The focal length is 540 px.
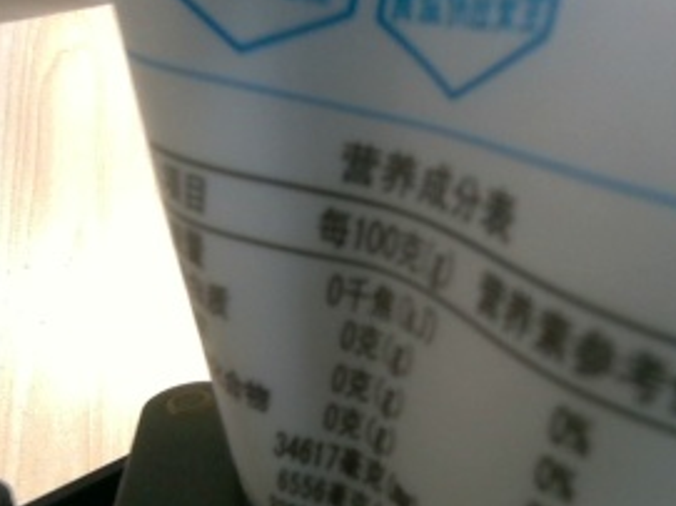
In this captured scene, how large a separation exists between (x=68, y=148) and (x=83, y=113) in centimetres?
1.8

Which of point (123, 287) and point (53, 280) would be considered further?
point (123, 287)

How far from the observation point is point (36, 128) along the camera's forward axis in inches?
7.43

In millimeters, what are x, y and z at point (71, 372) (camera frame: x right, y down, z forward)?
(-89, 40, 192)

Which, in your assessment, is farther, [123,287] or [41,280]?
[123,287]

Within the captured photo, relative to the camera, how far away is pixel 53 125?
196mm

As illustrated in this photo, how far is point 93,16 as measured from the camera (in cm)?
22.4

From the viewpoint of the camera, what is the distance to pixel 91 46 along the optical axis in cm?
22.1

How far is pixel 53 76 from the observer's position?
0.199 meters

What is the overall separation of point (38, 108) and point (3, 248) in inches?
1.97

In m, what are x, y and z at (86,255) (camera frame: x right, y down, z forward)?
(-0.089, 0.001, 0.205)

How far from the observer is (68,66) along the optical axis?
207 mm

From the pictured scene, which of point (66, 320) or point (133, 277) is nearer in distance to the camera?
point (66, 320)

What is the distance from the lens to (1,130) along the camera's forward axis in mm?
175

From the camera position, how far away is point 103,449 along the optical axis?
0.664 feet

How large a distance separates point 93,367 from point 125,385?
20 millimetres

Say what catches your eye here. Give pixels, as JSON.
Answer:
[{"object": "bag", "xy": [560, 270]}]

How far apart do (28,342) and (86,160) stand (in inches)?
2.79
